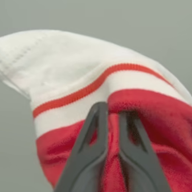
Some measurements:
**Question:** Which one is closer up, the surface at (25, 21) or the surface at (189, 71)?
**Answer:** the surface at (25, 21)

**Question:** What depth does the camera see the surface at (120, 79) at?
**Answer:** around 109 millimetres

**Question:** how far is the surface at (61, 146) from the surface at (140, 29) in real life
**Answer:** around 521 millimetres

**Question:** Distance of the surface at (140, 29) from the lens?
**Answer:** around 594 millimetres

